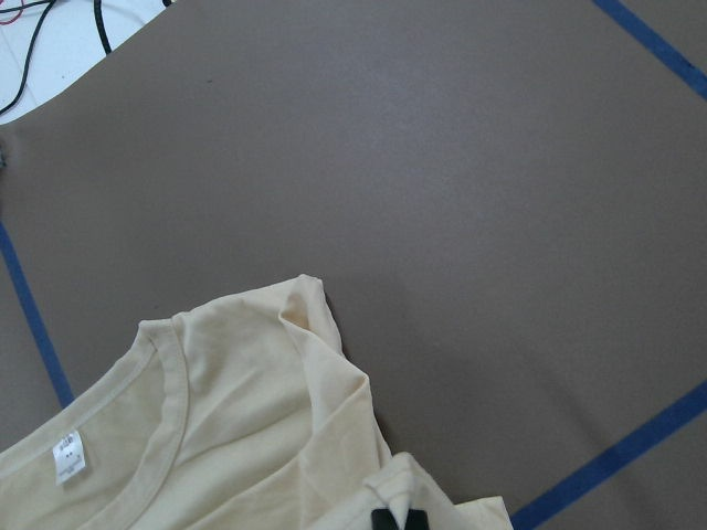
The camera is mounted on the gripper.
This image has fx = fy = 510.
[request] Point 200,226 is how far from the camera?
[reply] Somewhere near 0.32 m.
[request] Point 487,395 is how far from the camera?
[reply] Somewhere near 0.25 m.
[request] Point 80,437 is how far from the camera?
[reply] Somewhere near 0.30 m.
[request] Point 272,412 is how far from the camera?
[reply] Somewhere near 0.28 m.
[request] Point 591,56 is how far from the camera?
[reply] Somewhere near 0.29 m.
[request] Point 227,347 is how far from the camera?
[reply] Somewhere near 0.29 m.
